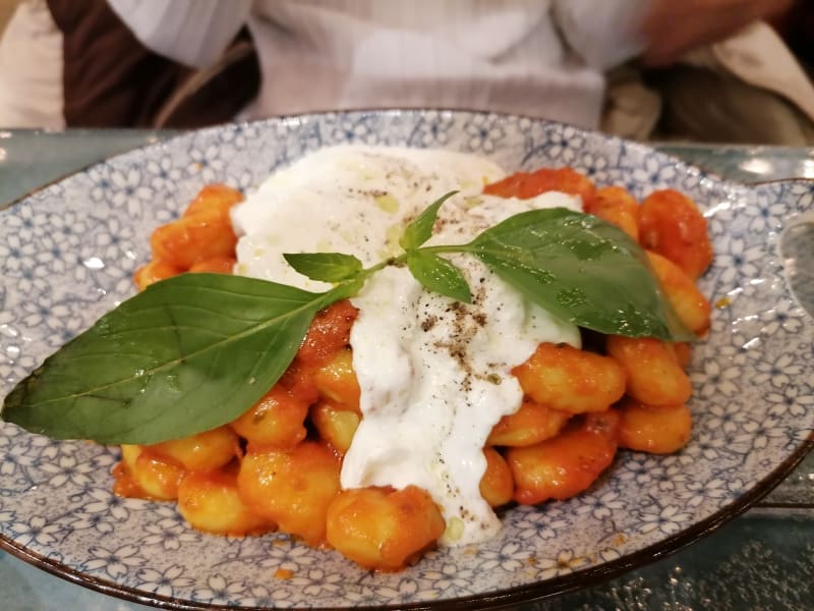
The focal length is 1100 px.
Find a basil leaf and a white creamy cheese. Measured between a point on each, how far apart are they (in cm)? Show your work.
Basil leaf: at (581, 273), depth ≈ 29.3 cm
White creamy cheese: at (406, 320), depth ≈ 29.5 cm
Difference across the image ≈ 4.8 cm
Depth difference = 29.5 - 29.3 = 0.2 cm
Total distance = sqrt(difference across the image^2 + depth difference^2) = sqrt(4.8^2 + 0.2^2) = 4.8 cm
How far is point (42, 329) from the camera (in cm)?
33.8
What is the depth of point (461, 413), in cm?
29.0
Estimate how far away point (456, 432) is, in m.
0.290
